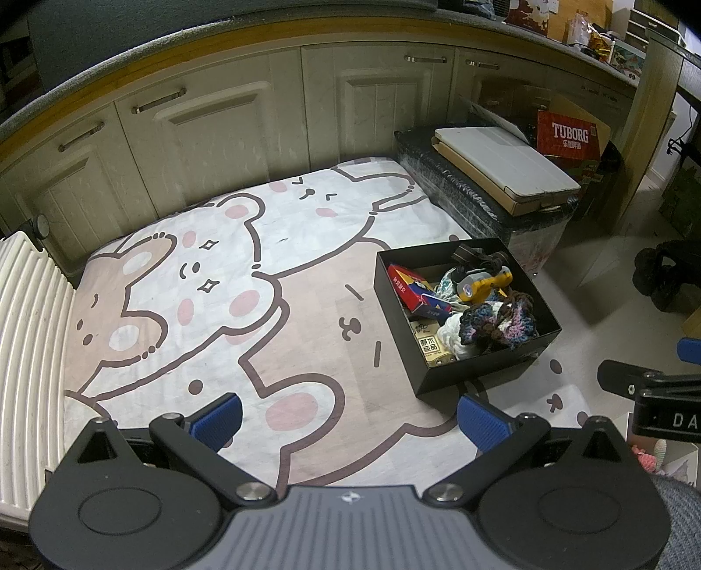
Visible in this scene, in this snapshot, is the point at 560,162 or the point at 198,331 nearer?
the point at 198,331

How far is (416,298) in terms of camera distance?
0.375 meters

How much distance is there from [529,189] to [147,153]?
68.6cm

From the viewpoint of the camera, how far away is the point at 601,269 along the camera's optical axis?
0.735m

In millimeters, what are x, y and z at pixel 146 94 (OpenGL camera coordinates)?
(-356, 392, -385)

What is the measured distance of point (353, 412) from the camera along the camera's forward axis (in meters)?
0.364

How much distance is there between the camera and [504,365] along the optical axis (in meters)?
0.377

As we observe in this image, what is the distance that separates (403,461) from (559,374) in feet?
0.843

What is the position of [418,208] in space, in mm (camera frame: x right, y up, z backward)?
(131, 208, -582)

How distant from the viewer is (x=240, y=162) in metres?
0.590

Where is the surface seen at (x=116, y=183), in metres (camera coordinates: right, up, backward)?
(-0.464, 0.271, -0.485)

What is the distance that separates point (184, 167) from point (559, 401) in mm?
761

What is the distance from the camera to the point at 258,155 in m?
0.593

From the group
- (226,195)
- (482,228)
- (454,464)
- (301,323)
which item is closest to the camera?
(454,464)

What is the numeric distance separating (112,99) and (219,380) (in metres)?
0.521

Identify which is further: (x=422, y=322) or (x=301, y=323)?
(x=301, y=323)

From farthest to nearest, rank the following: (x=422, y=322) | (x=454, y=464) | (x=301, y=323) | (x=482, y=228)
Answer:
(x=482, y=228) > (x=301, y=323) > (x=422, y=322) > (x=454, y=464)

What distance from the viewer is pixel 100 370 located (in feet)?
1.296

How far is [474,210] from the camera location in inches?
19.79

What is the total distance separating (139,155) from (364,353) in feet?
1.823

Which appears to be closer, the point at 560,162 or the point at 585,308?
the point at 560,162

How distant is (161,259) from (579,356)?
0.871 metres

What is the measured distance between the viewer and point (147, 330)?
0.432 meters
